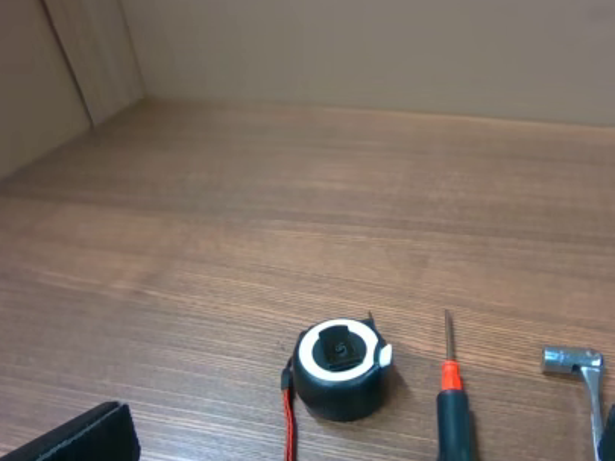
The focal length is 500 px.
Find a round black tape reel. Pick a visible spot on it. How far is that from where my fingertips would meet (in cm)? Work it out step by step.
Where the fingertips would meet: pixel (368, 426), depth: about 9.5 cm
Round black tape reel: pixel (343, 354), depth: about 27.3 cm
Ahead = object depth - fingertip depth = 27.3 - 9.5 = 17.8 cm
Right of the fingertips: about -1.5 cm
Down from the fingertips: about 2.3 cm
Straight-line distance = sqrt(ahead^2 + right^2 + down^2) = sqrt(17.8^2 + (-1.5)^2 + 2.3^2) = 18.0 cm
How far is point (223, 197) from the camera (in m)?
0.471
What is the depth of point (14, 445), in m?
0.269
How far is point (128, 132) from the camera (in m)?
0.607
